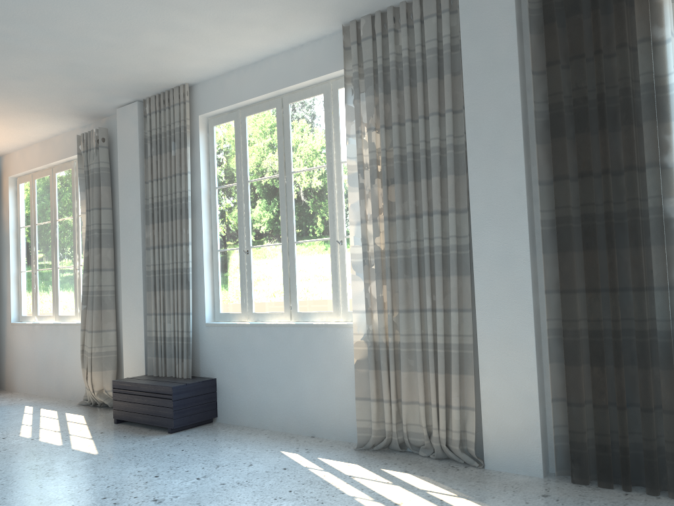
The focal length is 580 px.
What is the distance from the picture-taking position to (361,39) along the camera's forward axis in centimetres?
448

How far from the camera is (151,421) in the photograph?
17.1 ft

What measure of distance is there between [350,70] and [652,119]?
87.3 inches

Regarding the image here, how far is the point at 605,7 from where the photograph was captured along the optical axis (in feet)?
11.3

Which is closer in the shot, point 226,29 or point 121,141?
point 226,29

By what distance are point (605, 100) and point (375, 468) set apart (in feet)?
8.76

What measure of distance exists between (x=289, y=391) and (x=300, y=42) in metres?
2.90

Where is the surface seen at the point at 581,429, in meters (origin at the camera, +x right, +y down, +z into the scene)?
(1.42, 0.98, 3.38)

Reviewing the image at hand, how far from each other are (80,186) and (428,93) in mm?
4369

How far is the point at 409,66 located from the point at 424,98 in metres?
0.27

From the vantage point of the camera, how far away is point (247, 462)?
4.12 m

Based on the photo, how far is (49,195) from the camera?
297 inches

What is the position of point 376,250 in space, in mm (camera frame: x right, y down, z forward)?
(291, -76, 4266)

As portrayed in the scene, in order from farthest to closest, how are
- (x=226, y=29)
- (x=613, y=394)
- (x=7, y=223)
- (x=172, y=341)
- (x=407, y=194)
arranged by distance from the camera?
(x=7, y=223)
(x=172, y=341)
(x=226, y=29)
(x=407, y=194)
(x=613, y=394)

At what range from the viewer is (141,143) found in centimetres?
604

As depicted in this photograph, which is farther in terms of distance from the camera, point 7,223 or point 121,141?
point 7,223

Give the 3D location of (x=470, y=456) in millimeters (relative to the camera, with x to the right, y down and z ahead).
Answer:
(882, 1288, 3843)

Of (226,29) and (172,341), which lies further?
(172,341)

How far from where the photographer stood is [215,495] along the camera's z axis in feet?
11.4

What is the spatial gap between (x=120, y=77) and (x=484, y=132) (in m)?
3.49

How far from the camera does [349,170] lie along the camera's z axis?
4.46m

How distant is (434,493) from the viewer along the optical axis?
3.34 meters

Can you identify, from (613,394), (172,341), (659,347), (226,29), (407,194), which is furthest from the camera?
(172,341)
